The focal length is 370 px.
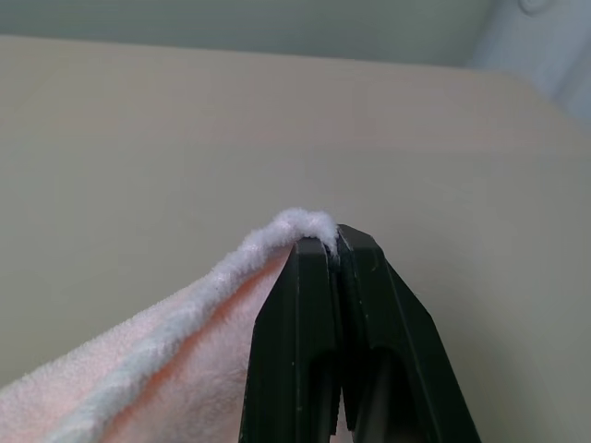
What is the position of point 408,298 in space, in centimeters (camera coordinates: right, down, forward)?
(2.1, 1.5, 6.8)

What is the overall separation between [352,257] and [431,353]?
23 millimetres

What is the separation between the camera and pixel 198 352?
87 millimetres

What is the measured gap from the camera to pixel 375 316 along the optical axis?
0.207ft

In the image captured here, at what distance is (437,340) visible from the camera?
0.062 meters

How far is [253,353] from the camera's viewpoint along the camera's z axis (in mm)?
61

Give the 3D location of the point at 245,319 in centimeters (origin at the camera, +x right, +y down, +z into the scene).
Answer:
(-1.2, 2.4, 8.8)

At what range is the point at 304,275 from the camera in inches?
2.82

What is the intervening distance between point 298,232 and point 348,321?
0.097ft

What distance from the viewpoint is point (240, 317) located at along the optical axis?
88mm

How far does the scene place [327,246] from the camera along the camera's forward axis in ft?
0.286

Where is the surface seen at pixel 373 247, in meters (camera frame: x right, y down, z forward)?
(0.017, 0.006, 0.078)

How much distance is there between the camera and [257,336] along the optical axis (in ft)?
0.208

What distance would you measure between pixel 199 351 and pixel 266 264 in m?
0.026

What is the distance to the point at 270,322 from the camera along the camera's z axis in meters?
0.065

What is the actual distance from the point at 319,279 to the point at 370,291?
1.0cm

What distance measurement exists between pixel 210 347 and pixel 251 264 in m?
0.022
